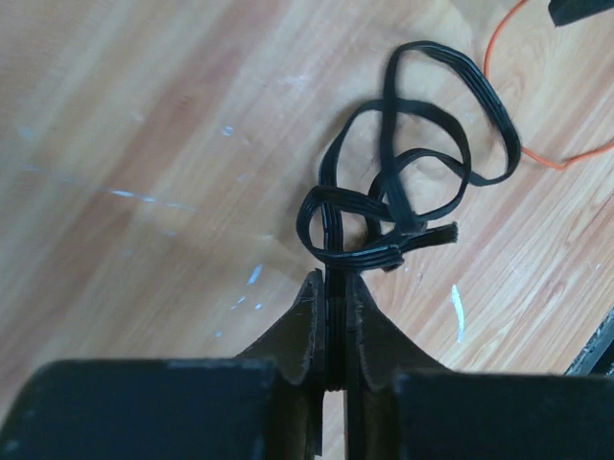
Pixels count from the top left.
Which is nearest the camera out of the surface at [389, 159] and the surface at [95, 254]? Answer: The surface at [95, 254]
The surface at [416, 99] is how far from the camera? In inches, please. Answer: About 6.3 inches
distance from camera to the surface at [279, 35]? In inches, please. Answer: About 5.5 inches
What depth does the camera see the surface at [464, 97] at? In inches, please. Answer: About 6.6 inches
